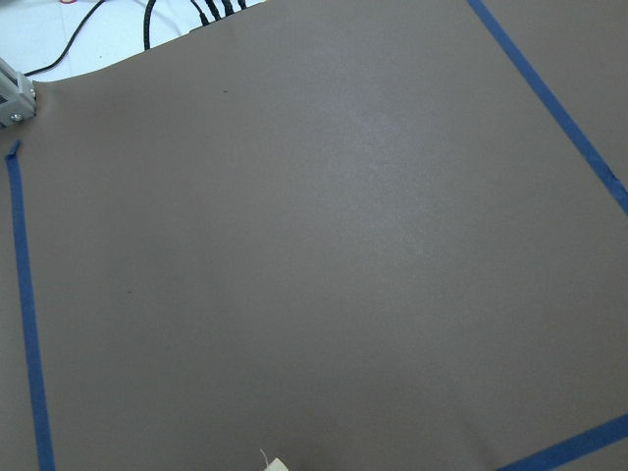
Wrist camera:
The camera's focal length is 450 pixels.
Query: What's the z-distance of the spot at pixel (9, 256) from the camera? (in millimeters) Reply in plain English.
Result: Depth: 342 millimetres.
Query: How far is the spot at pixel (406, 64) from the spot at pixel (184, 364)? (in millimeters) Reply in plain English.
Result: I get 274 millimetres.
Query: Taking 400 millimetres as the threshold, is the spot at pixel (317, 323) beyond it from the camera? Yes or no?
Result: no
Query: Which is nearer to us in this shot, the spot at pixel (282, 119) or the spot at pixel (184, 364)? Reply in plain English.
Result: The spot at pixel (184, 364) is closest.
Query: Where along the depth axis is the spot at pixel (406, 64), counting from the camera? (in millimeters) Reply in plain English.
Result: 355 millimetres.
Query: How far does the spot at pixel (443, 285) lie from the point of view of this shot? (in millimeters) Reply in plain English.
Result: Its depth is about 284 millimetres.
